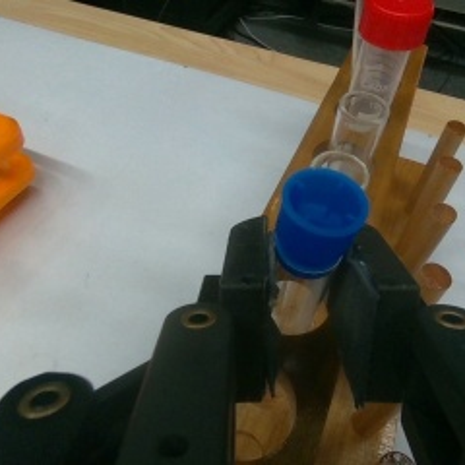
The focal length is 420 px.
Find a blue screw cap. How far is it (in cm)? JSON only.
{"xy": [324, 212], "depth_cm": 7.2}
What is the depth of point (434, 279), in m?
0.131
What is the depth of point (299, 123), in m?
0.303
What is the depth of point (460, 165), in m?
0.169
